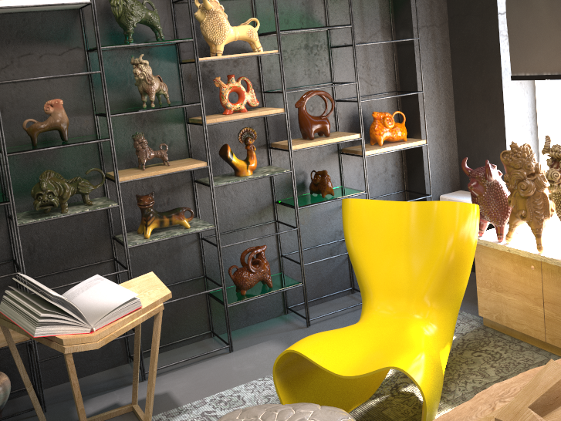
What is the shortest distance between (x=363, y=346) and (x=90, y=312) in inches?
46.2

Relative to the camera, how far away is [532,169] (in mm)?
3248

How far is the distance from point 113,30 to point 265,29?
0.91 m

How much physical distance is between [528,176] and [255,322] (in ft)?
6.07

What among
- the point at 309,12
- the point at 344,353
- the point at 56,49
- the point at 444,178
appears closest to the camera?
the point at 344,353

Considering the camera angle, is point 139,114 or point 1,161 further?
point 139,114

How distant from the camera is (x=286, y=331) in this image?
408 cm

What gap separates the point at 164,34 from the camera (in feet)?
12.1

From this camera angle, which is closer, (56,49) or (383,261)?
(383,261)

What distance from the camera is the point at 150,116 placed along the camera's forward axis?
372 centimetres

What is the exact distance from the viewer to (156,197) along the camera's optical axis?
3.81 m

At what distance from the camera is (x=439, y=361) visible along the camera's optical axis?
292 cm

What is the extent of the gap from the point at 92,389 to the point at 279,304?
1.21 metres

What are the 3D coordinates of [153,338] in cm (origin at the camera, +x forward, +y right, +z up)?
(314, -57, -57)

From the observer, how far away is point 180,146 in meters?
3.83

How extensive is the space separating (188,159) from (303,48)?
100 centimetres

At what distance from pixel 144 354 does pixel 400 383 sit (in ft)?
4.78

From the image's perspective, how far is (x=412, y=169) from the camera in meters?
4.56

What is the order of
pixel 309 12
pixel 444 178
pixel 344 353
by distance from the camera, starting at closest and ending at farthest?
pixel 344 353 < pixel 309 12 < pixel 444 178

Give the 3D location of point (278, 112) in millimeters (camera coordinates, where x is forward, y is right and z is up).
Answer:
(3795, -9, 547)

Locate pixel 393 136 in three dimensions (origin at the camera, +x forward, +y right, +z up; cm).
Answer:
(427, 71, 47)

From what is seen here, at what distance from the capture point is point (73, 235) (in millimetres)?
3632

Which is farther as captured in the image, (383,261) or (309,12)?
(309,12)
